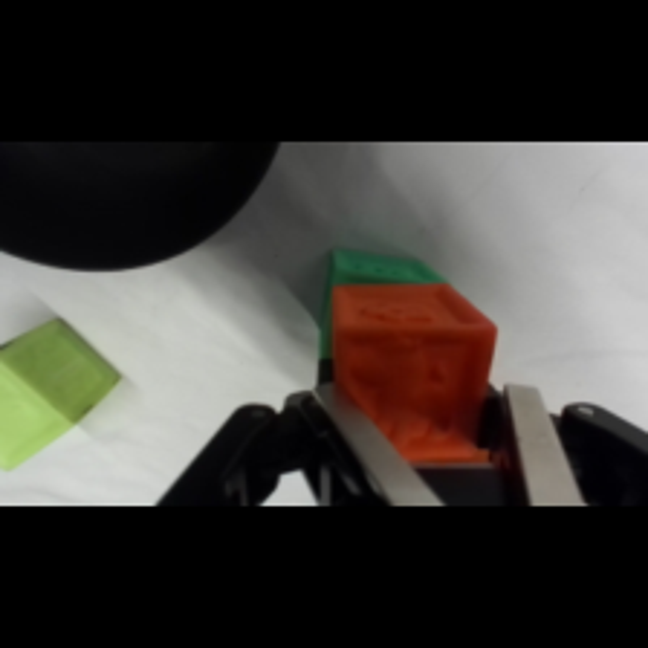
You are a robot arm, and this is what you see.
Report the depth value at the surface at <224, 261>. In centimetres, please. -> 21.0 centimetres
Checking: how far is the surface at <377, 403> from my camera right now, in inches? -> 4.7 inches
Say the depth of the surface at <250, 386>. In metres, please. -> 0.238 metres
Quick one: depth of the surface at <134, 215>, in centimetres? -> 17.5 centimetres
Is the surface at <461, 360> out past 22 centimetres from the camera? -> Nope
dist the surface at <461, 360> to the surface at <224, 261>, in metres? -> 0.150 metres
